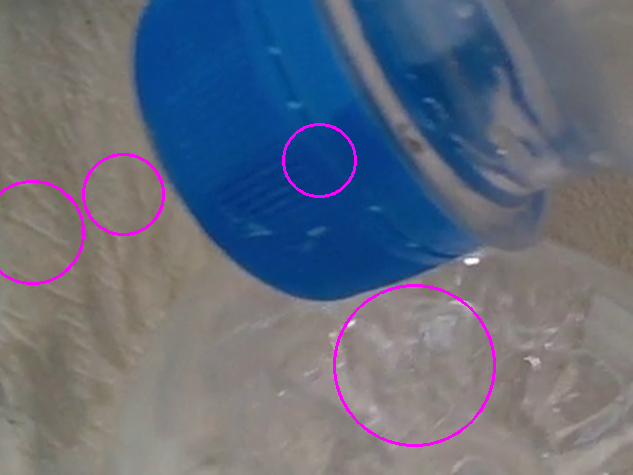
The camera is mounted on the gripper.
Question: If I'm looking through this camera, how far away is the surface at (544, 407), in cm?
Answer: Around 8.3 cm.

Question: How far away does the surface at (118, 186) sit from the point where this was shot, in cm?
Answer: Around 10.4 cm.

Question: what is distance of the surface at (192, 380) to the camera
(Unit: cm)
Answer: Around 9.9 cm.

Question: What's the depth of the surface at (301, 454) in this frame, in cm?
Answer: Around 8.3 cm.

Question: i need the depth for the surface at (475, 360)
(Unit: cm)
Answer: Around 8.6 cm.

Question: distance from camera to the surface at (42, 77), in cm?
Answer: Around 9.9 cm.

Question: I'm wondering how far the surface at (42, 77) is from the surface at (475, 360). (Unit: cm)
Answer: Around 6.3 cm.

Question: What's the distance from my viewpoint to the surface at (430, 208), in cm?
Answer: Around 5.0 cm.

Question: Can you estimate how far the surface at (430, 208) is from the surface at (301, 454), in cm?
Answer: Around 4.3 cm.

